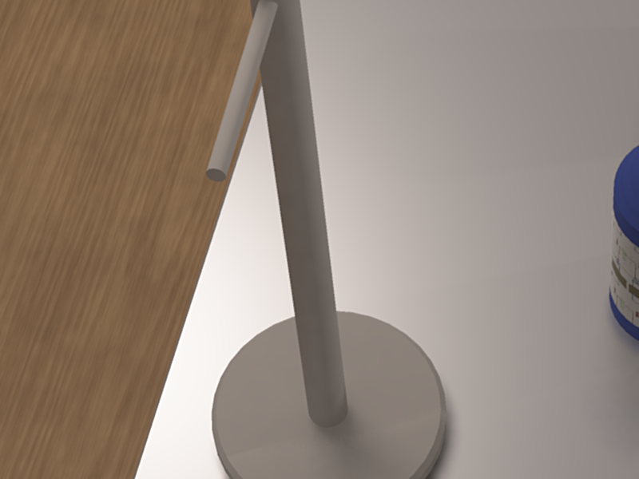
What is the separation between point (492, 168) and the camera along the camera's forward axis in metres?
1.663

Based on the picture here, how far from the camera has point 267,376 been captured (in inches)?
62.38

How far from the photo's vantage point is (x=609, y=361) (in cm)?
159.2

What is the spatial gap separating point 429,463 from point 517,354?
0.089 metres

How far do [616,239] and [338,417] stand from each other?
178mm

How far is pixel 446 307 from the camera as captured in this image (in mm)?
1616

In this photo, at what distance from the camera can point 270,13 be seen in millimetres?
1230

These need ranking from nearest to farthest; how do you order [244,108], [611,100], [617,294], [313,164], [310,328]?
[244,108], [313,164], [310,328], [617,294], [611,100]

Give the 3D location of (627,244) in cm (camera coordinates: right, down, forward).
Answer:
(16.3, 0.3, 152.5)

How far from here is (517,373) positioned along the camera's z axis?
1.591 meters

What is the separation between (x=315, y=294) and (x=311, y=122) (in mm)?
145

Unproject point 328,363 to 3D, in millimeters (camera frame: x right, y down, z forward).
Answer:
(5, 65, 1507)

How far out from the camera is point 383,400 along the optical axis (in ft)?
5.157

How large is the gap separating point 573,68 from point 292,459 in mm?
308

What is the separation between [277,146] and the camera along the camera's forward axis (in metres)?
1.334

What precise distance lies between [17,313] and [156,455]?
0.896 meters

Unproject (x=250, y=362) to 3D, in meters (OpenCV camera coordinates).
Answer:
(-0.038, 0.068, 1.590)

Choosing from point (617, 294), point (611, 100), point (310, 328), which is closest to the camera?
point (310, 328)

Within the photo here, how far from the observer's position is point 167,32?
260.3 cm

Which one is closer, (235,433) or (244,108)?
(244,108)

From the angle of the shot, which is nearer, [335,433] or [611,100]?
[335,433]
